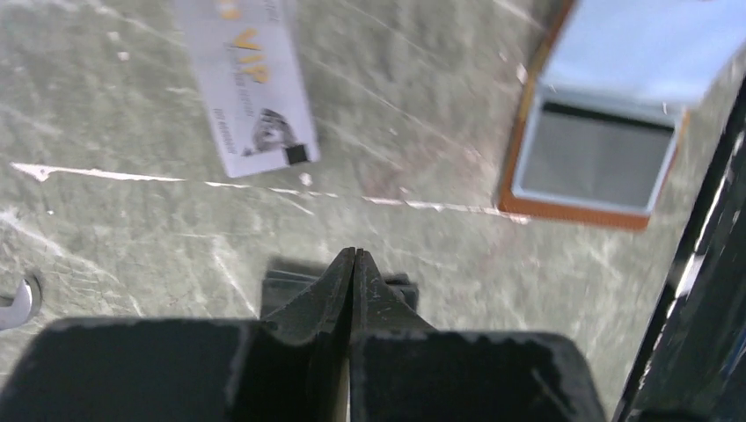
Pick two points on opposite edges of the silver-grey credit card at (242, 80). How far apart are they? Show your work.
Actual size ≈ 5.4 cm
Opposite edges: (200, 90), (299, 69)
Apparent size = sqrt((299 - 200)^2 + (90 - 69)^2) = 101 px
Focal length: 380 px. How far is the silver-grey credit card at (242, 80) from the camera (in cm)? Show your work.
Distance from the camera = focal length * actual size / apparent size = 380 * 5.4 / 101 = 20.3 cm
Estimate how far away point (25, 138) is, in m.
0.22
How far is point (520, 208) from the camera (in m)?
0.24
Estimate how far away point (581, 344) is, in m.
0.28
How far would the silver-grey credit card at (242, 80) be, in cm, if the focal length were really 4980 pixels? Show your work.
Distance from the camera = focal length * actual size / apparent size = 4980 * 5.4 / 101 = 266.3 cm
